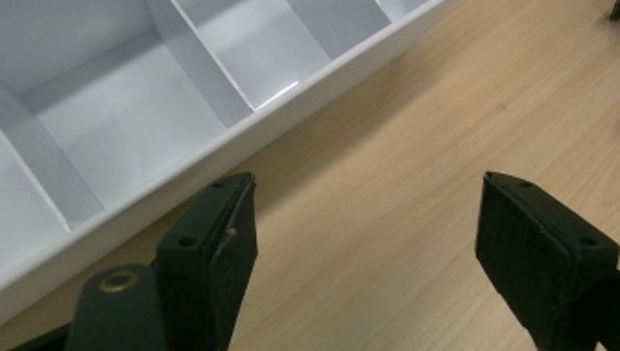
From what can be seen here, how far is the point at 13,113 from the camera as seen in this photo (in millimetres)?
138

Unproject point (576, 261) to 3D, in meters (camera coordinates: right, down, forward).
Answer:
(0.044, 0.014, 0.064)

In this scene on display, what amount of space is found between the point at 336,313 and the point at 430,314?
46 mm

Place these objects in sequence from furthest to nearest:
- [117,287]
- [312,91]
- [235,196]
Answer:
[312,91] → [235,196] → [117,287]

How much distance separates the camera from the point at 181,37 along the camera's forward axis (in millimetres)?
147

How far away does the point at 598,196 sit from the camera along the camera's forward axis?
0.725 ft

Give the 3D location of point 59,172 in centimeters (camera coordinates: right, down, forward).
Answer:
(-8.6, -0.1, 14.1)

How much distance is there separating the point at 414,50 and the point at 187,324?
18.7cm

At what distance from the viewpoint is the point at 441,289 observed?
0.19 meters

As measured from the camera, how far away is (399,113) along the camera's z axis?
8.02 inches

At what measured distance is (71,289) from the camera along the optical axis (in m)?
0.16

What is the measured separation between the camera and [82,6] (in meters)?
0.14

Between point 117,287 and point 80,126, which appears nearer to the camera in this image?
point 117,287

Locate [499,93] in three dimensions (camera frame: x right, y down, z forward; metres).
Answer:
(0.106, -0.046, 0.219)

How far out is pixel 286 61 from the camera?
19.2cm

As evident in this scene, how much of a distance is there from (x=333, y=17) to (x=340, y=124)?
49 mm

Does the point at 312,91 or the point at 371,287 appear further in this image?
the point at 371,287

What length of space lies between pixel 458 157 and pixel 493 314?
0.08 m

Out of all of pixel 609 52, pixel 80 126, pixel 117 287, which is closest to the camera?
pixel 117 287

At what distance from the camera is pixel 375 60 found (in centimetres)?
15.1

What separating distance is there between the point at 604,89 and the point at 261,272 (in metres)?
0.23

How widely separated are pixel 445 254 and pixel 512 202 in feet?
0.39

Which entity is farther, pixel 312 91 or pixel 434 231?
pixel 434 231
